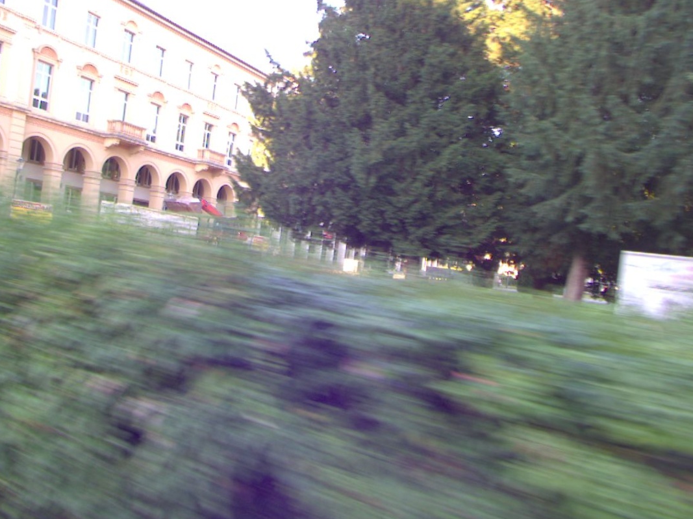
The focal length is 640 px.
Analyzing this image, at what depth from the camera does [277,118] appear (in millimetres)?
21343

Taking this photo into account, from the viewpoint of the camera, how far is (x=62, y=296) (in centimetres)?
251

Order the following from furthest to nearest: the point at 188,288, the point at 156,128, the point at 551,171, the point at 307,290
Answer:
the point at 156,128, the point at 551,171, the point at 307,290, the point at 188,288

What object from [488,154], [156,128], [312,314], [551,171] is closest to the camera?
[312,314]

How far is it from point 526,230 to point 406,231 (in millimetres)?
3612

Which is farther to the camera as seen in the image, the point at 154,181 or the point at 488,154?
the point at 154,181

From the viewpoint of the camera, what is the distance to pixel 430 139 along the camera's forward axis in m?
18.5

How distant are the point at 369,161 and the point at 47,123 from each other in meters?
27.9

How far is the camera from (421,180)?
18.5 m

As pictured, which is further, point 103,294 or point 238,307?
point 103,294

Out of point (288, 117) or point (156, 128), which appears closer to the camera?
point (288, 117)

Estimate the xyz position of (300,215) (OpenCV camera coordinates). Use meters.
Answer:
(-1.45, -1.30, 19.61)

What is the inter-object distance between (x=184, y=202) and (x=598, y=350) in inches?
1691

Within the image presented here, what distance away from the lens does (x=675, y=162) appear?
1505 centimetres

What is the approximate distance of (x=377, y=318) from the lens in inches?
82.1

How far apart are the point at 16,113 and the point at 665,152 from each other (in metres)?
33.4

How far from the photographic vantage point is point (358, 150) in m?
17.9

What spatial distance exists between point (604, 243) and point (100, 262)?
18.0 m

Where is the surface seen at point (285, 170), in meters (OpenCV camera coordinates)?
(-1.83, -2.55, 18.86)

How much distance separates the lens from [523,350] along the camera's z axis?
2.27 m

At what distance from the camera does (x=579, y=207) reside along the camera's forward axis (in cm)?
1654

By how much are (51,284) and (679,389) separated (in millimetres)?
2329

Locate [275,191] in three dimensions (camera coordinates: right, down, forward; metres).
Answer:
(-2.19, -2.00, 19.35)
